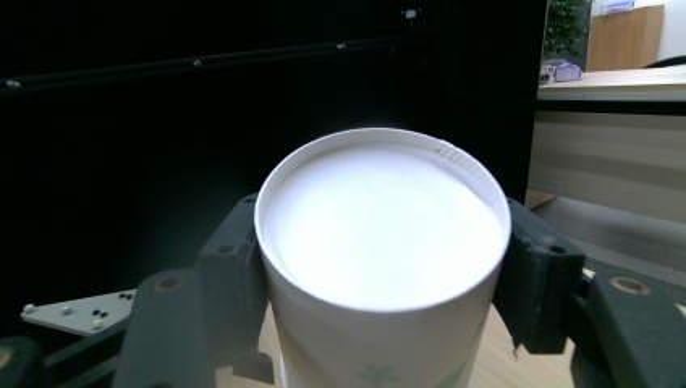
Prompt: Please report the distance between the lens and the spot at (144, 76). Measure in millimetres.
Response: 1057 millimetres

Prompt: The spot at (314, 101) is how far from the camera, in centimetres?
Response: 130.3 centimetres

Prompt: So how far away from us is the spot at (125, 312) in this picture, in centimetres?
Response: 25.3 centimetres

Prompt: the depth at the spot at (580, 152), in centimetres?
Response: 142.1 centimetres

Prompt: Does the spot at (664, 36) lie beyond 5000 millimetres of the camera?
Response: No

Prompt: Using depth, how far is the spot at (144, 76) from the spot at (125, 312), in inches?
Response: 40.0 inches

